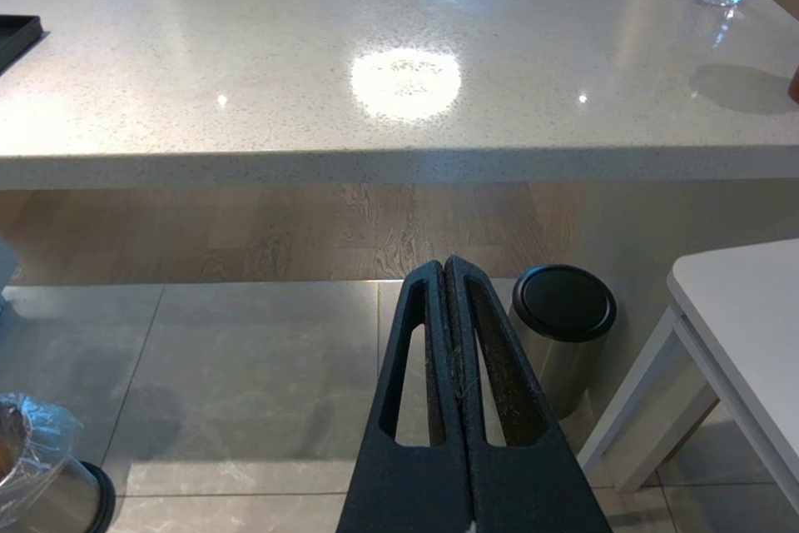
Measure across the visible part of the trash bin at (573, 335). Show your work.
Physical size: about 24.3 cm
Edges: (542, 266), (592, 375)
Apparent size = sqrt((592 - 542)^2 + (375 - 266)^2) = 120 px
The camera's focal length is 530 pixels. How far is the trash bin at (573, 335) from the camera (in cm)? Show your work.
Distance = focal length * physical size / apparent size = 530 * 24.3 / 120 = 107.3 cm
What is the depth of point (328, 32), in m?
0.62
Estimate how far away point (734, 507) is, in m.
1.08
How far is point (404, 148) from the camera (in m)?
0.47
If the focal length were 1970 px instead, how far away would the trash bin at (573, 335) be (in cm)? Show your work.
Distance = focal length * physical size / apparent size = 1970 * 24.3 / 120 = 398.9 cm
